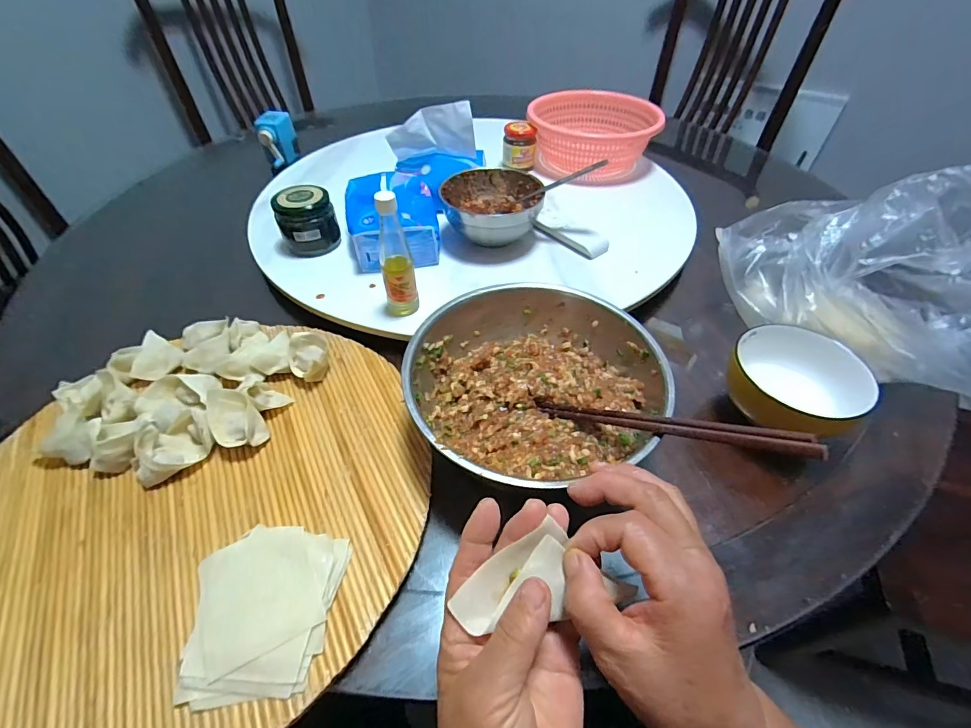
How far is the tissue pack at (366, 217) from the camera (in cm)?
57.2
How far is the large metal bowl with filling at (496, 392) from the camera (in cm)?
39.4
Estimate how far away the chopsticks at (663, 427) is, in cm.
32.7
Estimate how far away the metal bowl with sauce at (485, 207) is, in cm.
59.5
